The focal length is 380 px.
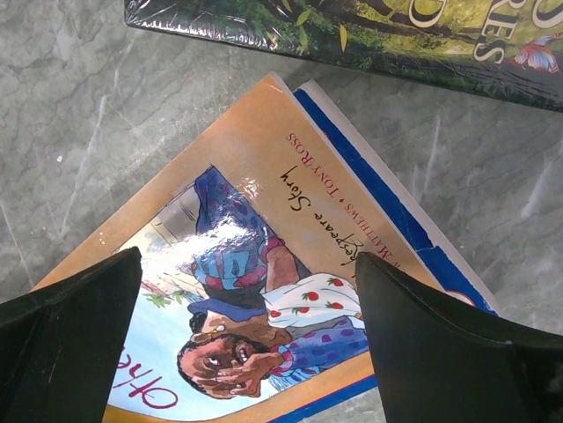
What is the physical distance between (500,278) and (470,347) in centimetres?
13.1

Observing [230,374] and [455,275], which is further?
[230,374]

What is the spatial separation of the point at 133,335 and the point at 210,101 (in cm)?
11.9

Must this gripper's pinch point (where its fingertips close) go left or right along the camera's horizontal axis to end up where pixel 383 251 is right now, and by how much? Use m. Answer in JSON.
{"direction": "right", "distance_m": 0.053}

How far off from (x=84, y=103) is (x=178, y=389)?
0.153 m

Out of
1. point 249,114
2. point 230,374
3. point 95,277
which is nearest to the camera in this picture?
point 95,277

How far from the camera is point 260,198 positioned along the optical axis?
0.483 feet

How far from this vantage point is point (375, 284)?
0.407 feet

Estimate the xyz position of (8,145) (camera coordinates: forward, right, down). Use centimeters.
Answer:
(19.9, -14.9, -3.6)

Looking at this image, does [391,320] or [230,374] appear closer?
[391,320]

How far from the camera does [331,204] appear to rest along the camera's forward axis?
14.5cm

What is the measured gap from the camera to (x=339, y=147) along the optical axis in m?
0.138

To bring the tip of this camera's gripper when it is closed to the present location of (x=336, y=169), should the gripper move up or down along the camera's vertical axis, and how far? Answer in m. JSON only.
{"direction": "up", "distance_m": 0.033}

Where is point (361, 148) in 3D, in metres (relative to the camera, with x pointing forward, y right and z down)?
(0.146, 0.030, -0.024)

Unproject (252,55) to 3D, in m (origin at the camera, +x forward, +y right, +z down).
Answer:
(0.160, -0.012, -0.065)

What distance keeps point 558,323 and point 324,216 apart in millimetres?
129

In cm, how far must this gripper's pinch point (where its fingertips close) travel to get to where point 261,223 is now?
1.5

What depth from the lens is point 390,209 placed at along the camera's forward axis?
0.475 ft

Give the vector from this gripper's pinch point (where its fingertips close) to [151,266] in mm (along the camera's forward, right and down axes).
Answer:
(18, -44, 6)

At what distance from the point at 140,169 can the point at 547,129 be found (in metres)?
0.180

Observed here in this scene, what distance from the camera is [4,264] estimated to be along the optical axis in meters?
0.235

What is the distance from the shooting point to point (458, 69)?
137 mm

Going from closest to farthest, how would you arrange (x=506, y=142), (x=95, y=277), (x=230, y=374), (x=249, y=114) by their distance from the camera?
(x=95, y=277), (x=249, y=114), (x=506, y=142), (x=230, y=374)

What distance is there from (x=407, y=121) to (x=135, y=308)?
5.84 inches

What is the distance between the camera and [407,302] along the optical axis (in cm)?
9.7

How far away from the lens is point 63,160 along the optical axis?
196mm

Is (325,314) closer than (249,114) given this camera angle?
No
